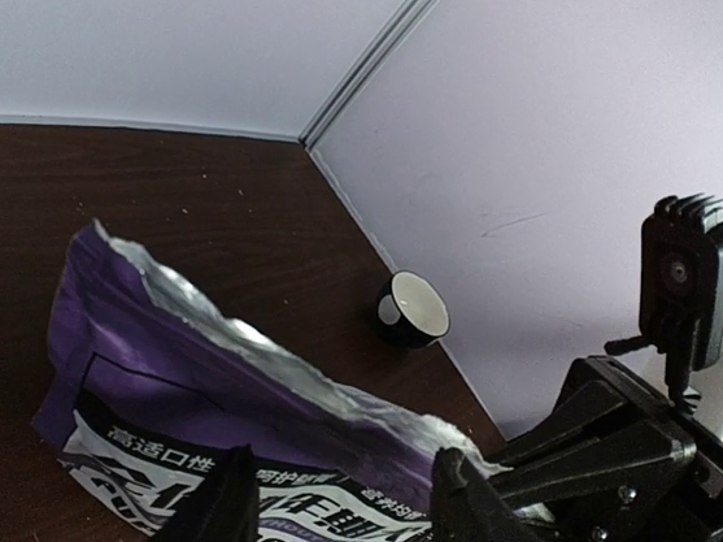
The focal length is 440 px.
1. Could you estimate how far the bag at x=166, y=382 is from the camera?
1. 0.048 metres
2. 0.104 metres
2
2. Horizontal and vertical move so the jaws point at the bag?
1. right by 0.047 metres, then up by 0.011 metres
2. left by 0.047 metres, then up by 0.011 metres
2
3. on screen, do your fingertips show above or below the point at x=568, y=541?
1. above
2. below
1
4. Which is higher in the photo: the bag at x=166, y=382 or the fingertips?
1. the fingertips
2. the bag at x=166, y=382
2
